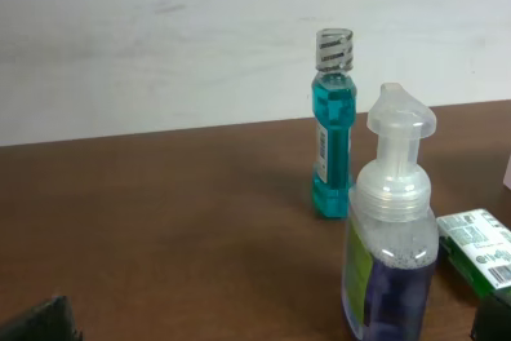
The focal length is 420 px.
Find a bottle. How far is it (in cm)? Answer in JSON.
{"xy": [391, 239], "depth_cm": 23.1}
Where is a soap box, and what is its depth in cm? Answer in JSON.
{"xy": [501, 268], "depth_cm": 31.2}
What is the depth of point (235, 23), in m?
0.565
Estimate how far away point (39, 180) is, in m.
0.509
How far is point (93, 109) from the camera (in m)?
0.594
